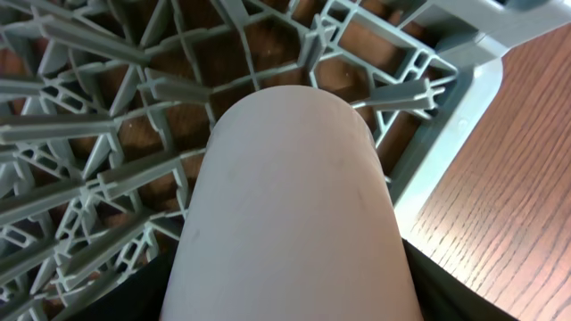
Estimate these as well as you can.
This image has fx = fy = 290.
<question>From where this photo was taken, how far away is the pink bowl at 294,222? (Unit: millimetres)</question>
<answer>64</answer>
<question>ok so pixel 447,225 and pixel 148,98, which one is further away from the camera in this shot</question>
<answer>pixel 447,225</answer>
<question>Compute the depth of pixel 97,223 in camera coordinates. (Unit: millimetres)</question>
<answer>216</answer>
<question>What's the range from the camera to pixel 326,84? (Unit: millimetres)</question>
<answer>207</answer>
<question>distance camera pixel 45,82
(Unit: millimetres)</question>
<answer>197</answer>
<question>Tell me which of pixel 412,259 and pixel 407,104 sits nearer to the lens.</question>
<answer>pixel 412,259</answer>
<question>What is the direct line distance between pixel 97,223 and the pink bowl at 294,222? (Unit: millimetres)</question>
<answer>211</answer>
<question>Straight-line distance, pixel 412,259 to pixel 148,98? (Unit: millimetres)</question>
<answer>183</answer>
